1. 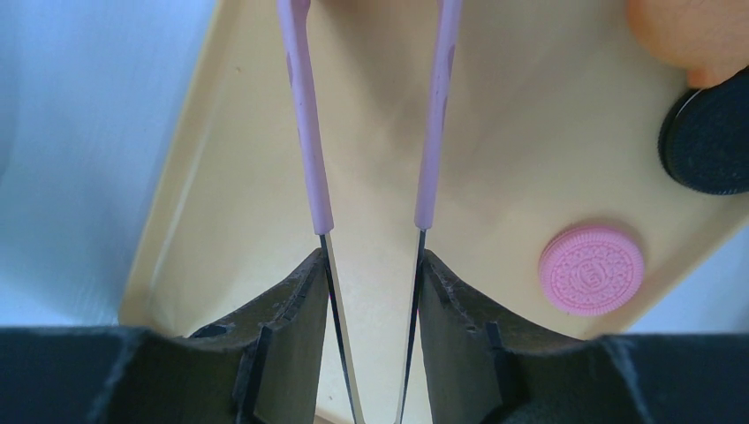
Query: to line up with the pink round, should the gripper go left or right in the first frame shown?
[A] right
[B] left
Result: A
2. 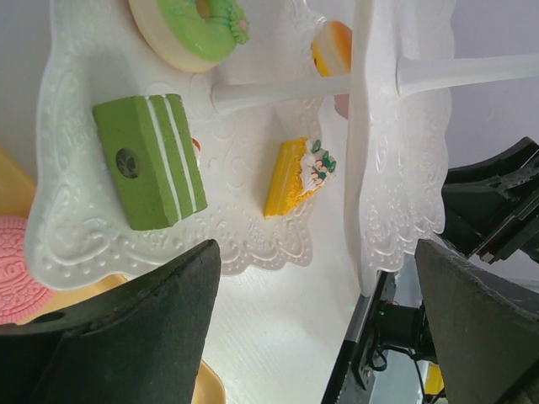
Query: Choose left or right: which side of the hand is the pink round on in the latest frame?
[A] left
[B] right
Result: A
